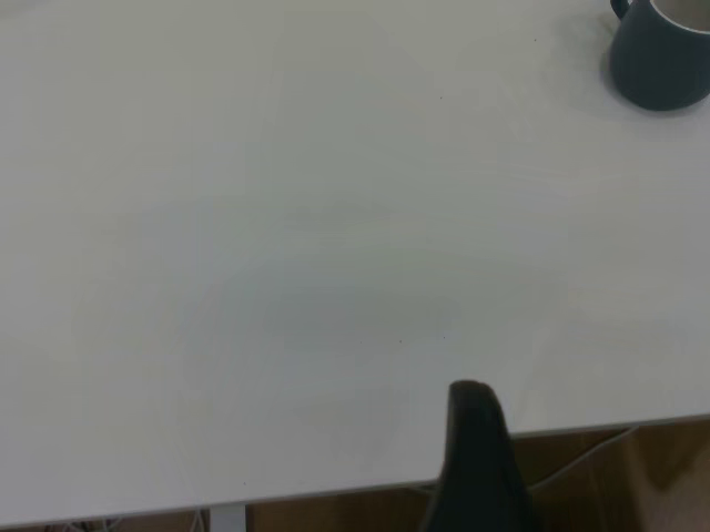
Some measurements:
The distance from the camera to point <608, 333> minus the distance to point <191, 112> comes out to -8.8 cm.
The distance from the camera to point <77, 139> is 56.0 cm.
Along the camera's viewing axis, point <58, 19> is 61.8 cm out.
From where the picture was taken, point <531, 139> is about 55.9 cm away.
